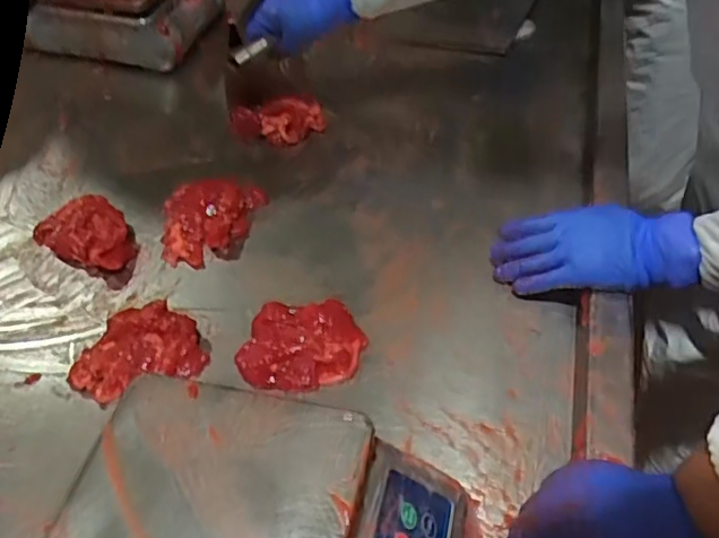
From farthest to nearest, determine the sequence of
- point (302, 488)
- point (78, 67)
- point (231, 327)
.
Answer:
1. point (78, 67)
2. point (231, 327)
3. point (302, 488)

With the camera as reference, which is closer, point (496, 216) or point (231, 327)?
point (231, 327)

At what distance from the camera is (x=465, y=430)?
57.3 cm

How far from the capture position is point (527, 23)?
95.2 cm

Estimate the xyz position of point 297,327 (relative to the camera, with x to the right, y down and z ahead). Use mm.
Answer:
(-60, 57, 637)

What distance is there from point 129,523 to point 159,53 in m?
0.800

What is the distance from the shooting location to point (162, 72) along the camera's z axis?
3.413ft

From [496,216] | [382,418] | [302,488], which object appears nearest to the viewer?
[302,488]

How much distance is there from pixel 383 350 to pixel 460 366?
0.075 meters

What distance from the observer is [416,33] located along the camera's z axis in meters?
0.935

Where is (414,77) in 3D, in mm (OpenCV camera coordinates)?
(79, -277, 942)

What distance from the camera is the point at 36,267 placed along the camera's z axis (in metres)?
0.761

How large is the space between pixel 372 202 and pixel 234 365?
25.4 cm

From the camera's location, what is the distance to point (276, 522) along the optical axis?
0.410 meters

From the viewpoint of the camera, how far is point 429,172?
79.4cm

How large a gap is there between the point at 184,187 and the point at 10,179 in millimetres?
261

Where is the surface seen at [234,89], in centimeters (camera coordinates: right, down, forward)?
(-16.7, -23.9, 87.0)

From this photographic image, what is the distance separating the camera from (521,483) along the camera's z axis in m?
0.540

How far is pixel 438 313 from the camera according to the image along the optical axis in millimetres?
656

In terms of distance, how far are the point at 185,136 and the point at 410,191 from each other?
15.33 inches

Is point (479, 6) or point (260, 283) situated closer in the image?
point (260, 283)

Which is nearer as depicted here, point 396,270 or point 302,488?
point 302,488

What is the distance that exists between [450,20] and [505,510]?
2.118 ft
